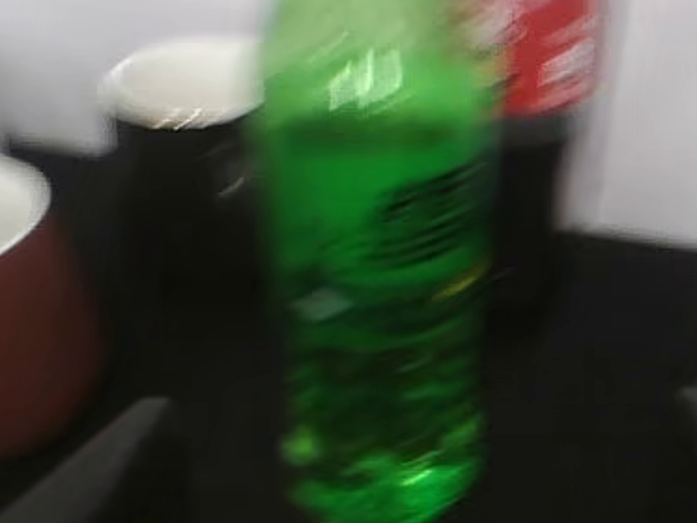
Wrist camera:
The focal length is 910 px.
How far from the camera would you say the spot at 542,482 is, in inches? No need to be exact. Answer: 15 inches
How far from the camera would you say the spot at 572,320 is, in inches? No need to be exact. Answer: 18 inches
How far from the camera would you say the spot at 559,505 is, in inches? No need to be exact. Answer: 14 inches
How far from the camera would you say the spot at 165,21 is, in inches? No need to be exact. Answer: 22 inches
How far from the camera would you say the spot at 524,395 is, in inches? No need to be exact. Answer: 16 inches
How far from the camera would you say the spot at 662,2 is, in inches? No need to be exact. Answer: 18 inches
